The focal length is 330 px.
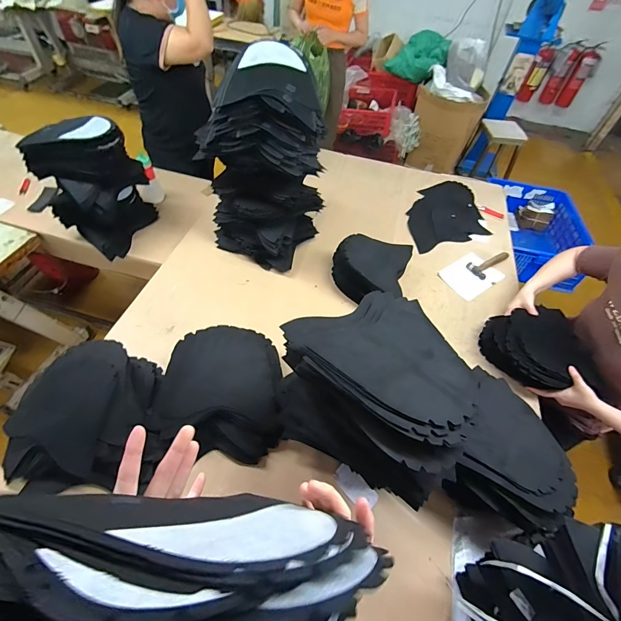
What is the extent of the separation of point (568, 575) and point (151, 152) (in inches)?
67.53

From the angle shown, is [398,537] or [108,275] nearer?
[398,537]

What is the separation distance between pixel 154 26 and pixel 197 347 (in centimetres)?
118.1

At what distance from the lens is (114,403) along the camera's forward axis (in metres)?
0.711

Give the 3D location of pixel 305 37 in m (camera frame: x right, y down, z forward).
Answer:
(-0.027, -1.416, 1.719)

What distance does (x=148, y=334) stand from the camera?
35.99 inches

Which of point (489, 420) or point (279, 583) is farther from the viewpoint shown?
point (489, 420)

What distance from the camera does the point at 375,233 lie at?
4.090 ft

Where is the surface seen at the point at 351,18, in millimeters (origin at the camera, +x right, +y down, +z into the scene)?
(214, -1526, 1733)

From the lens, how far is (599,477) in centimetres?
152.5

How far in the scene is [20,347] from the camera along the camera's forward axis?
148.6cm

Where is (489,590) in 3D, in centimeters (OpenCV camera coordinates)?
(29.8, 46.7, 55.3)

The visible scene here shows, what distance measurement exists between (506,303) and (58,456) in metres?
1.235

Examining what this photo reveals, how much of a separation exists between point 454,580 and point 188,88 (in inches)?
66.90

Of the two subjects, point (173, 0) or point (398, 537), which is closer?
point (398, 537)

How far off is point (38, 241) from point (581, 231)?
2166 mm

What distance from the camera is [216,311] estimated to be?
0.990 metres

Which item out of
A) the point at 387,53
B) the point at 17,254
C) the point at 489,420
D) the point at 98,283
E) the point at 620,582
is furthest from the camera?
the point at 387,53

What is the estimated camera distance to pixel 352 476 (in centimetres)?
73.3

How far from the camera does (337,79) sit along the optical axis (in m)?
1.860

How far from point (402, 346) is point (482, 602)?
1.578ft

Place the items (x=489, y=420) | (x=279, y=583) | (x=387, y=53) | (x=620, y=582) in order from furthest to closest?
(x=387, y=53), (x=489, y=420), (x=620, y=582), (x=279, y=583)

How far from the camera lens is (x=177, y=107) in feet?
4.275
